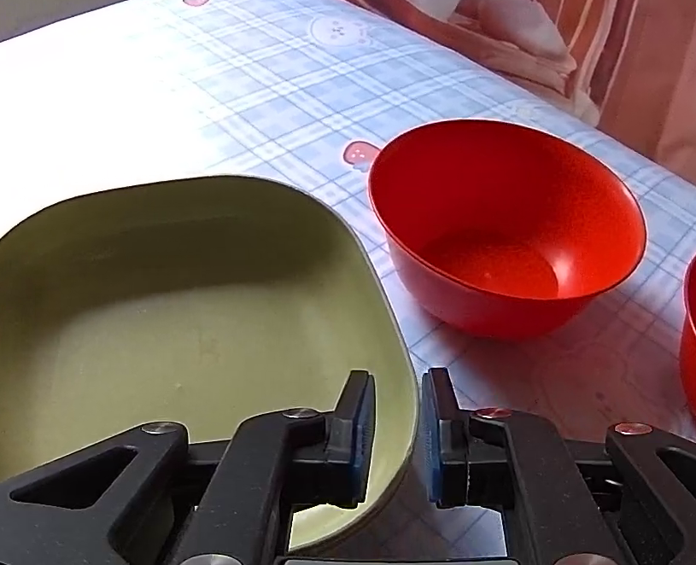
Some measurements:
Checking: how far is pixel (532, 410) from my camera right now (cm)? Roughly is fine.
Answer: Approximately 25 cm.
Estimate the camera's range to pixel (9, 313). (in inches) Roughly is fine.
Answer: About 9 in from the camera.
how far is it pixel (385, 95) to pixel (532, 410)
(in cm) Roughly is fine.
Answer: Estimated: 25 cm.
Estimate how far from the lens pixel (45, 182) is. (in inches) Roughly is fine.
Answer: I'd say 13 in.
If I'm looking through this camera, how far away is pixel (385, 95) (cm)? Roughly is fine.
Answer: The depth is 42 cm.
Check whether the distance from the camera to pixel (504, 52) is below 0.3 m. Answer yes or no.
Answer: no
